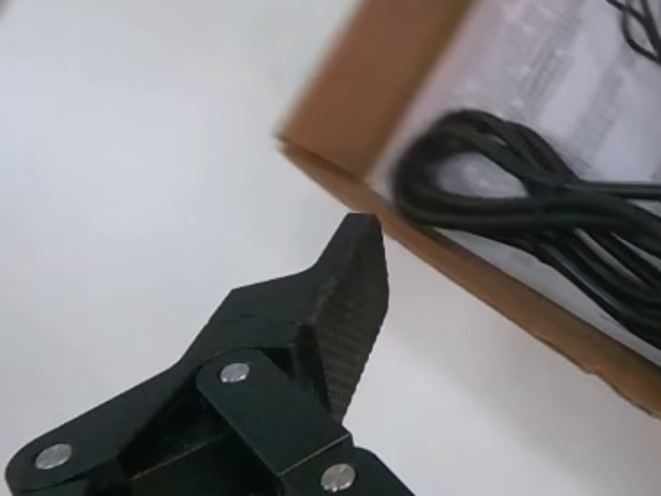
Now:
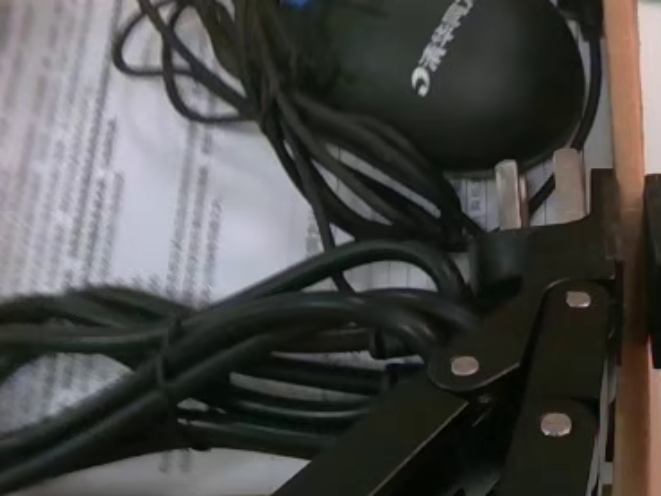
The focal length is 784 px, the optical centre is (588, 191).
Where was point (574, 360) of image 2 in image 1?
on the gripper
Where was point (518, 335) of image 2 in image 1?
on the gripper
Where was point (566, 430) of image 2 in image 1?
on the gripper
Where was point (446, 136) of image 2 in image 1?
moved
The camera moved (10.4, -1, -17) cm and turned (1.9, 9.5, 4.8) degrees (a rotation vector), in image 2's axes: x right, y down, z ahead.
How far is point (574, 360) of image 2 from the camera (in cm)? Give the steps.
In image 1: it moves with the camera, so can't triangulate
Depth ~ 10.0 cm
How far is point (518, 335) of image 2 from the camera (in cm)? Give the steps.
In image 1: it moves with the camera, so can't triangulate
Depth ~ 10.7 cm
